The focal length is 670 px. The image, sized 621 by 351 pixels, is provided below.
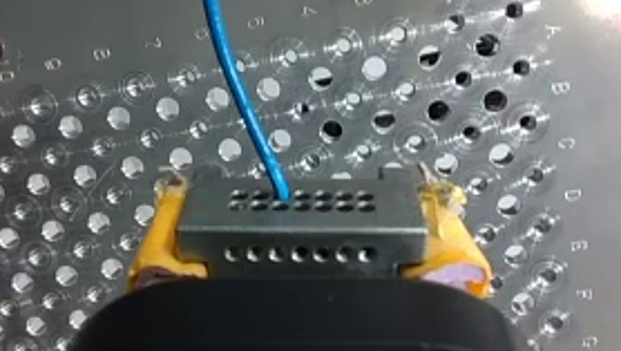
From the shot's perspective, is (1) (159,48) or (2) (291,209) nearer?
(2) (291,209)

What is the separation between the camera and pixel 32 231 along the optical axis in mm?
281

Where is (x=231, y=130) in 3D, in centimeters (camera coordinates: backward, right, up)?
(-26.3, -3.1, 1.7)

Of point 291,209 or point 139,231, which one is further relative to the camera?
point 139,231

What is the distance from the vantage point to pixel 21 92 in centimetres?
26.5

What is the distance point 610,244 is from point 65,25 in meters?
0.232

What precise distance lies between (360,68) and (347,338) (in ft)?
0.610

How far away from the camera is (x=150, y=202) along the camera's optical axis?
274mm

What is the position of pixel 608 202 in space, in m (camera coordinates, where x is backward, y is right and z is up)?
(-0.270, 0.119, -0.011)

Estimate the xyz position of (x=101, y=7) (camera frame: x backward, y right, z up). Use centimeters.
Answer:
(-25.4, -7.9, 6.3)

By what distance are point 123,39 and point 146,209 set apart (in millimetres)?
69

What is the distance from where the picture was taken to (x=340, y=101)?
25.7 centimetres

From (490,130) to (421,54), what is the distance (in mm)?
41

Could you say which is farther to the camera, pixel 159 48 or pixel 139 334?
pixel 159 48

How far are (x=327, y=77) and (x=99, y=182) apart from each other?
0.102 meters

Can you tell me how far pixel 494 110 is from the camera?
26.3cm

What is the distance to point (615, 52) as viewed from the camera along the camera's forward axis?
0.255m

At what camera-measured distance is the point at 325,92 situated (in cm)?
25.6

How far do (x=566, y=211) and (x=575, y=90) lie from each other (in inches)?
1.91

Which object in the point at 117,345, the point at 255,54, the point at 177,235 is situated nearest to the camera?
the point at 117,345

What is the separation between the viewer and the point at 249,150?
10.41 inches

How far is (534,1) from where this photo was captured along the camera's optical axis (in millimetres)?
252

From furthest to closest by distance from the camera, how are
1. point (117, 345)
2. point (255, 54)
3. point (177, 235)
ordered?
1. point (255, 54)
2. point (177, 235)
3. point (117, 345)
